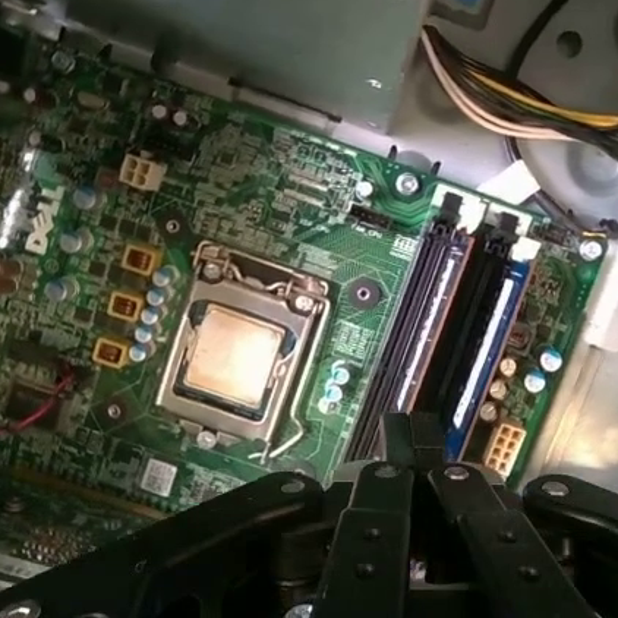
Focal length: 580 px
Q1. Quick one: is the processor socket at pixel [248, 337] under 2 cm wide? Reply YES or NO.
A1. NO

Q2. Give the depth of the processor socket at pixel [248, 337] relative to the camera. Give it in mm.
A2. Looks like 214 mm.

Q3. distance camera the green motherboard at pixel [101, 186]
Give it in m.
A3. Its depth is about 0.209 m.

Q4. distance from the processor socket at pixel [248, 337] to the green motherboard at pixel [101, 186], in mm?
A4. ~76 mm

